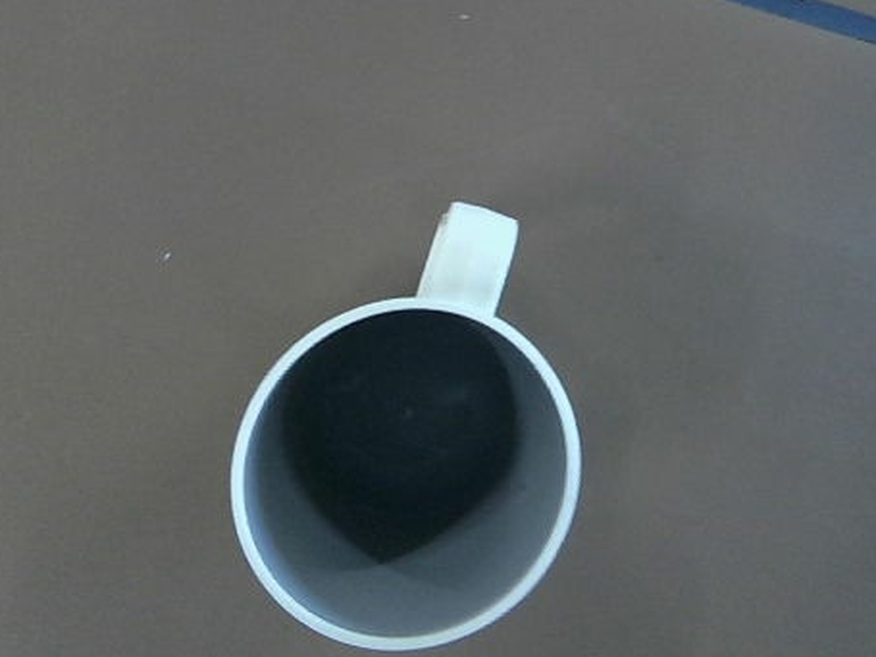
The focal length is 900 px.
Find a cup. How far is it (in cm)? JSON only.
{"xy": [407, 469], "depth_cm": 28.2}
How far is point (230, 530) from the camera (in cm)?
28.6
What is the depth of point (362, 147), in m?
0.290
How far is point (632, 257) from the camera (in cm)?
29.7
